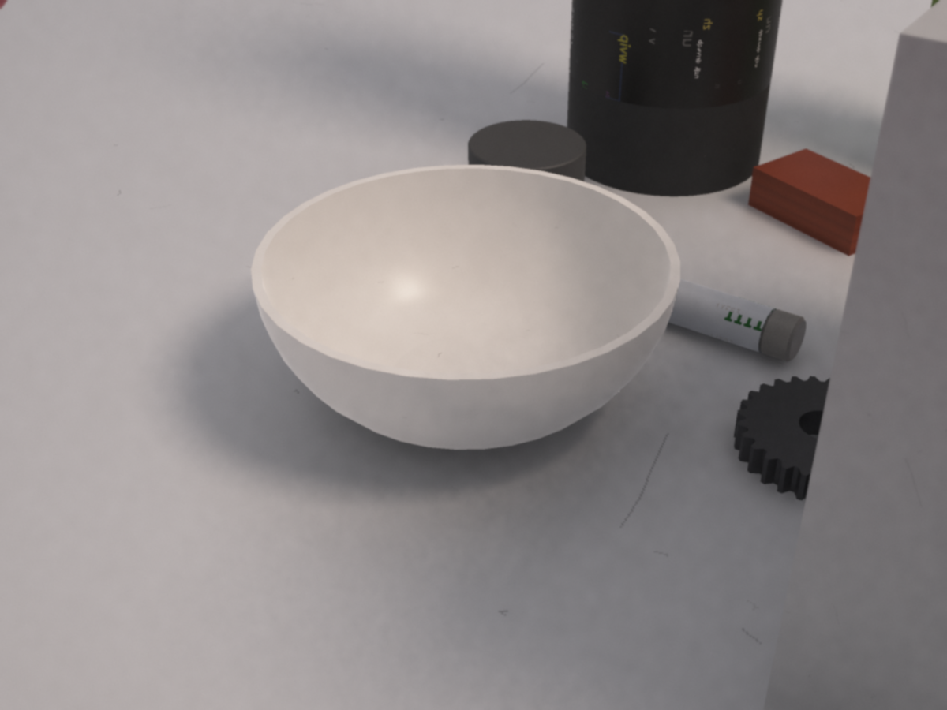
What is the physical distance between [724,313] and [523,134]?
0.115 m

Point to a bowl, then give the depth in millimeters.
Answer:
(466, 300), 423 millimeters

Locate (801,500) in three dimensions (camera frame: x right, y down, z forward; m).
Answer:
(0.096, 0.043, 0.347)

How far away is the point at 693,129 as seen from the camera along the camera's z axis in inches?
19.38

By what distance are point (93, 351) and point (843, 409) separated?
0.280m

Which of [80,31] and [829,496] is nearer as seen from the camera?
[829,496]

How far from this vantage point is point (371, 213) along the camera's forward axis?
41.5 cm

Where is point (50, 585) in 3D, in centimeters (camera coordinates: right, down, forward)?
(-11.4, 6.2, 32.0)

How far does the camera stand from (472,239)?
1.397ft

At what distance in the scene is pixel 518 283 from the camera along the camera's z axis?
422mm

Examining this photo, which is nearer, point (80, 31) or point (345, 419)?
point (345, 419)

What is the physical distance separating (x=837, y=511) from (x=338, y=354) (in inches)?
5.70

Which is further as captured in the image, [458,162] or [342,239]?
[458,162]

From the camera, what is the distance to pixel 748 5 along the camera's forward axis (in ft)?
1.537

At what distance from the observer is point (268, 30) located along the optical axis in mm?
686

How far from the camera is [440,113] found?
0.584 m

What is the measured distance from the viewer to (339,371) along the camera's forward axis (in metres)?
0.323

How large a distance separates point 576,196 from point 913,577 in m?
0.213
